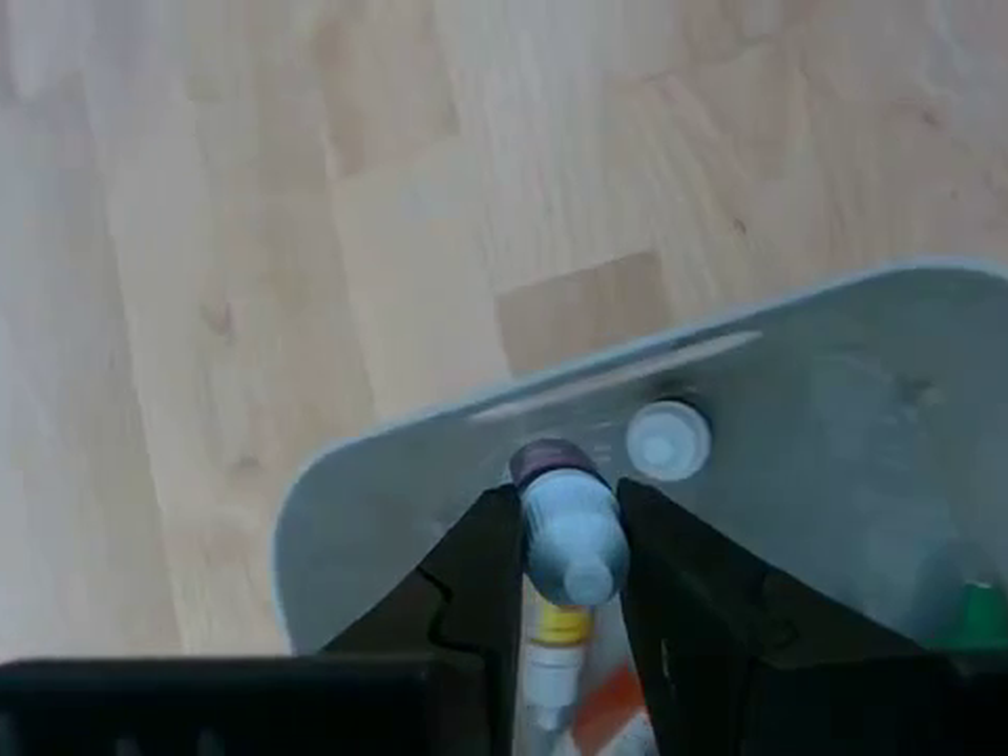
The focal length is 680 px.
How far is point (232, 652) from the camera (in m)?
0.23
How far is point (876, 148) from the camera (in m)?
0.16
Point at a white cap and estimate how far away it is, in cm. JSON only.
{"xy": [668, 437], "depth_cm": 14.5}
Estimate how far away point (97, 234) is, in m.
0.24
